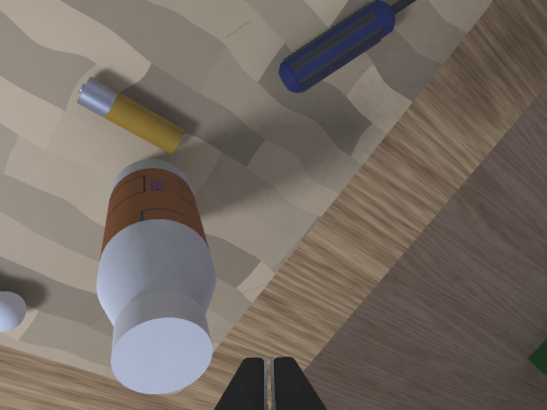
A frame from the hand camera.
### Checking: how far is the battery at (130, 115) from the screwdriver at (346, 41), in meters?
0.112

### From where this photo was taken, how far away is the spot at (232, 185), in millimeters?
246

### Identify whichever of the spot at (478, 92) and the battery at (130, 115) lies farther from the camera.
spot at (478, 92)

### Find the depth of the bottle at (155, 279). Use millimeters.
137

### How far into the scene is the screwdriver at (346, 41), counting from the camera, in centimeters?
21.1

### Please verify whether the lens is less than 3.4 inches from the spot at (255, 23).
nope

